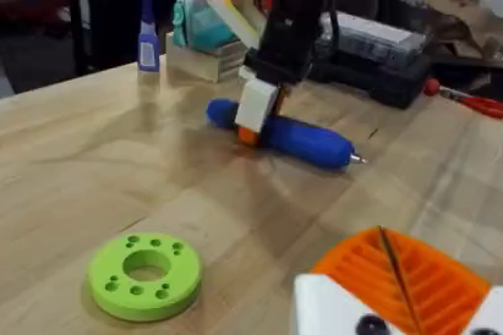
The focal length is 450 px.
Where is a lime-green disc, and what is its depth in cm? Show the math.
Location: (152, 298)
Edges: (88, 277), (200, 277)
Size in the image = 200 - 88 = 112 px
True size ~ 8.5 cm
Distance from the camera = focal length * true size / size in the image = 450 * 8.5 / 112 = 34.2 cm
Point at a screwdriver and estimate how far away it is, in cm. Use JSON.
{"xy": [305, 141], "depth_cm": 55.5}
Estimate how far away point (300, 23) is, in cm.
49.2
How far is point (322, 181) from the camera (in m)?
0.550
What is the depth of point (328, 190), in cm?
53.7
